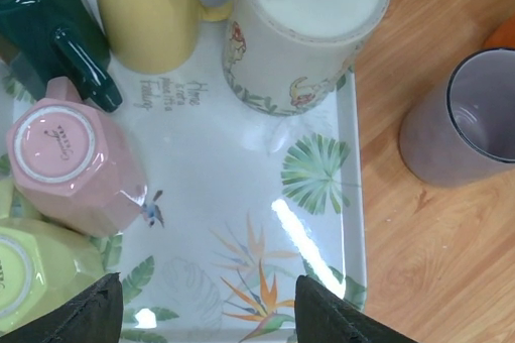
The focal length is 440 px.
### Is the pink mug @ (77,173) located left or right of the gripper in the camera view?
left

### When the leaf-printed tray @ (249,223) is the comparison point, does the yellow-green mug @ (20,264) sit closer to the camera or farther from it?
closer

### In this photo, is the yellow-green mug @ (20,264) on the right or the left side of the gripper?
left

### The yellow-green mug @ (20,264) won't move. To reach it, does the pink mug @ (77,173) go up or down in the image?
down

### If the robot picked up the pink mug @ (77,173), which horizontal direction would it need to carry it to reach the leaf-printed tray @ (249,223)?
right

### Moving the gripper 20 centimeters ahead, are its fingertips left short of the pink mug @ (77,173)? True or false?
false

